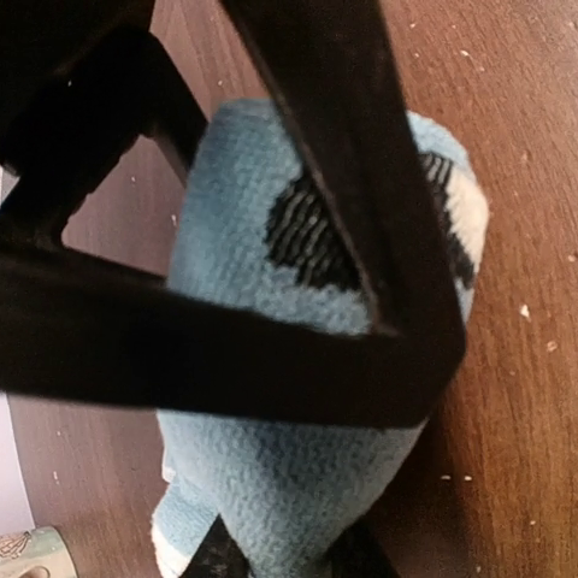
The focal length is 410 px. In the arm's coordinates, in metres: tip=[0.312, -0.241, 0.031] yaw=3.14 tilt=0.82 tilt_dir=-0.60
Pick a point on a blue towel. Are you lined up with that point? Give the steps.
Blue towel: pixel (265, 483)
Where the gripper would land if lowered straight down: (342, 482)
Offset right in the picture ≈ 0.017 m (measured in the arm's xy plane; from this camera angle, the point appears left of the landing spot)
Offset up in the picture ≈ 0.022 m
Picture right, in the arm's axes = (cos(yaw), sin(yaw)) = (cos(3.14), sin(3.14)) = (-1.000, 0.002)
Picture up, in the arm's axes = (-sin(yaw), cos(yaw)) = (-0.002, -1.000)
Move = offset right * picture right + offset up * picture up = 0.017 * (-1.000, 0.002) + 0.022 * (-0.002, -1.000) = (-0.017, -0.022) m
New position = tip + move = (0.312, -0.241) + (-0.017, -0.022) = (0.295, -0.263) m
Distance to move = sqrt((-0.017)^2 + (-0.022)^2) = 0.028 m
Lined up (within 0.02 m)? 0.028 >= 0.02, so no
